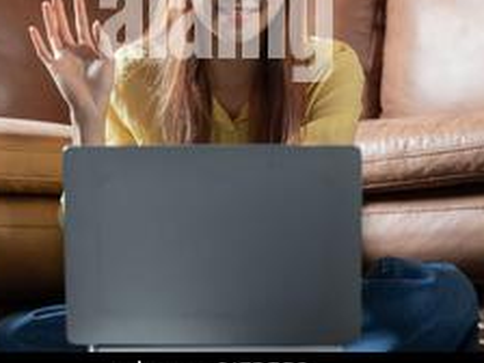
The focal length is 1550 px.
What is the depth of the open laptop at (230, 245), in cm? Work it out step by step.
Edge pixels: (64, 245), (362, 245)
True span ≈ 29.3 cm
Span in pixels = 362 - 64 = 298 px
Depth = focal length × true span / span in pixels = 1550 × 29.3 / 298 = 152.4 cm
